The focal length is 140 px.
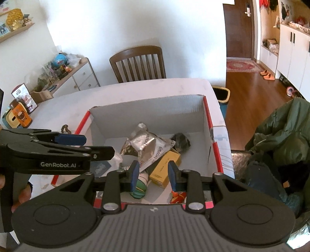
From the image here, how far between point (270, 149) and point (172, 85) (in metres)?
0.500

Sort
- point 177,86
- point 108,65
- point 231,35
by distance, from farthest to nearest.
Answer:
point 231,35
point 108,65
point 177,86

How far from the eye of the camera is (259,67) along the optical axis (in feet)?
6.404

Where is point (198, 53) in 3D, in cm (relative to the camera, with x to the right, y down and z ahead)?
(38.8, -64.8, 108.4)

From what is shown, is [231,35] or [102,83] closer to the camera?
[102,83]

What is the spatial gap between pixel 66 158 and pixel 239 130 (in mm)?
1430

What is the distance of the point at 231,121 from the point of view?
132.4cm

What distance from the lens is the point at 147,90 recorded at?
548 mm

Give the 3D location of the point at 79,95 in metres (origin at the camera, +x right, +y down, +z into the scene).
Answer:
(-0.396, -0.179, 0.690)

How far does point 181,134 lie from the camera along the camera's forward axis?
1.095 feet

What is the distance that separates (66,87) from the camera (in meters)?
0.975

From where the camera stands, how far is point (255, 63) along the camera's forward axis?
205.7cm

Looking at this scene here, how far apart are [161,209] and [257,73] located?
2.684 meters

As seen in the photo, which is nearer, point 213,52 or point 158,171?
point 158,171

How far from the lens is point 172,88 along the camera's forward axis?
523 millimetres

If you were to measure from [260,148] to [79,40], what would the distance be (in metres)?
1.636

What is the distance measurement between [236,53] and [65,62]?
9.315ft

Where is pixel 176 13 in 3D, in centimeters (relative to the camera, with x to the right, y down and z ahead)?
(17.6, -90.4, 85.3)

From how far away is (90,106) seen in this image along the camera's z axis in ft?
1.883

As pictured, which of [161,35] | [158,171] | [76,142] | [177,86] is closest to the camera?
[76,142]

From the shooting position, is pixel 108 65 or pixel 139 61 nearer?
pixel 139 61

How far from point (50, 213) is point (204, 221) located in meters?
0.063

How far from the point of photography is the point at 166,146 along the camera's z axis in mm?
292
